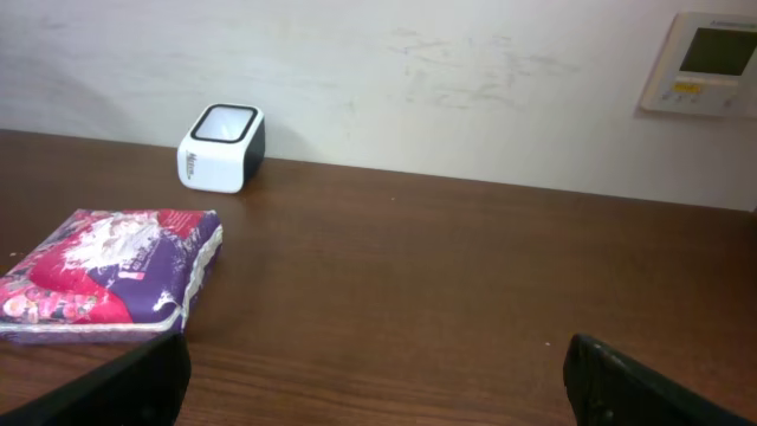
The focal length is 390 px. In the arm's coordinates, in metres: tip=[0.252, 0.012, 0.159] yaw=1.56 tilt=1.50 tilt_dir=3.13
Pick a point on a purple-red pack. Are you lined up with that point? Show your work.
Purple-red pack: pixel (103, 285)
Going straight down, the gripper lands: below the picture
Error right in the picture: about -0.188 m
Error up in the picture: about 0.145 m
Picture right, in the arm's axes = (cos(yaw), sin(yaw)) = (cos(1.56), sin(1.56)) = (0.011, 1.000)
Picture up, in the arm's axes = (-sin(yaw), cos(yaw)) = (-1.000, 0.011)
Move = error right * picture right + error up * picture up = -0.188 * (0.011, 1.000) + 0.145 * (-1.000, 0.011) = (-0.147, -0.186) m
New position = tip + move = (0.252, 0.012) + (-0.147, -0.186) = (0.105, -0.174) m
Distance to move = sqrt((-0.147)^2 + (-0.186)^2) = 0.237 m
Lined up (within 0.02 m)? 0.237 >= 0.02, so no
